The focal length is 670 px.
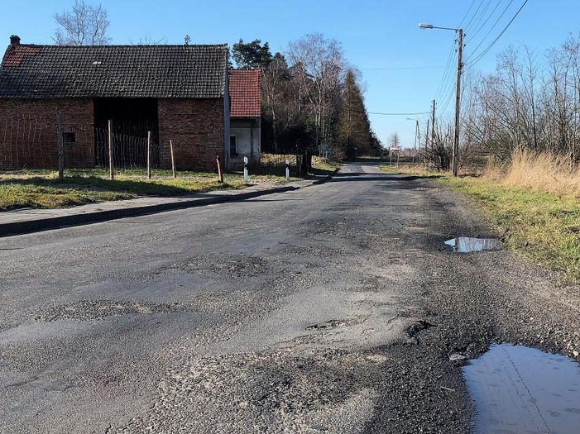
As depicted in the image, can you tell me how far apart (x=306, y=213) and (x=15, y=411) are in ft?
39.5

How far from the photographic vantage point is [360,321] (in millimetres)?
5581

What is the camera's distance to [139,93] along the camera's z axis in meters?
35.7

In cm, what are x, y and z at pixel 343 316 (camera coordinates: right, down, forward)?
(47, 87, 577)

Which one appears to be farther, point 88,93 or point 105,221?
point 88,93

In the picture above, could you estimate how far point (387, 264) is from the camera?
339 inches

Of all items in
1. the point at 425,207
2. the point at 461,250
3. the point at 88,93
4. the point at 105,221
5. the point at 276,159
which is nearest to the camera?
the point at 461,250

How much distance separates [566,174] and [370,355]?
1829 centimetres

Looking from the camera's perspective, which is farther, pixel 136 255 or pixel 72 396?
pixel 136 255

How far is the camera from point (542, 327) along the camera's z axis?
554cm

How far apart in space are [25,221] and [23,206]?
2707 mm

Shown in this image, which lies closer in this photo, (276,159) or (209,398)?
(209,398)

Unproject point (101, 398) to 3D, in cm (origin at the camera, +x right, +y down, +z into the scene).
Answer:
(-108, 104, 376)

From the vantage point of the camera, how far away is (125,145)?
1376 inches

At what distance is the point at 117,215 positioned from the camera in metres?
14.7

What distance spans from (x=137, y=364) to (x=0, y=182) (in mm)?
18089

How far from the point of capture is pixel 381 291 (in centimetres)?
685

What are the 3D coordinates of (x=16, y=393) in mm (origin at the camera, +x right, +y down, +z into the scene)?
(-1588, 1024, 3820)

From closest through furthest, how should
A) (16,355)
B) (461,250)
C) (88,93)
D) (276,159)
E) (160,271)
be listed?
(16,355) → (160,271) → (461,250) → (88,93) → (276,159)

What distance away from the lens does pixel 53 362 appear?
4.39m

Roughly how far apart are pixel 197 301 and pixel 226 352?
1636 mm

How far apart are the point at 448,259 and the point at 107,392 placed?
6167 mm

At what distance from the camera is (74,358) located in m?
4.49
